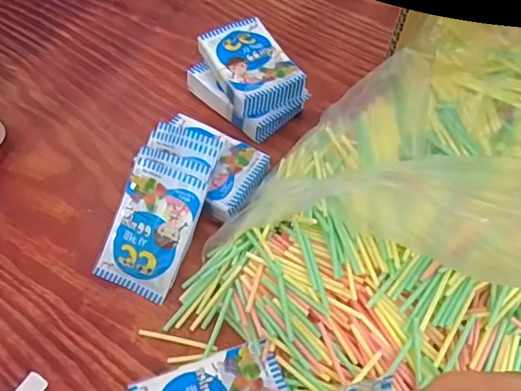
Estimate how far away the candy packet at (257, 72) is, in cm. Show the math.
Endpoints: (228, 23), (279, 106)
Physical size ~ 9.7 cm
Size in the image = sqrt((279 - 228)**2 + (106 - 23)**2) = 97 px
Focal length ~ 510 px
Depth = focal length * physical size / size in the image = 510 * 9.7 / 97 = 51.0 cm
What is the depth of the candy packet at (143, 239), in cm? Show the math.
Endpoints: (175, 167), (129, 290)
Physical size ~ 10.7 cm
Size in the image = sqrt((175 - 129)**2 + (290 - 167)**2) = 131 px
Depth = focal length * physical size / size in the image = 510 * 10.7 / 131 = 41.7 cm
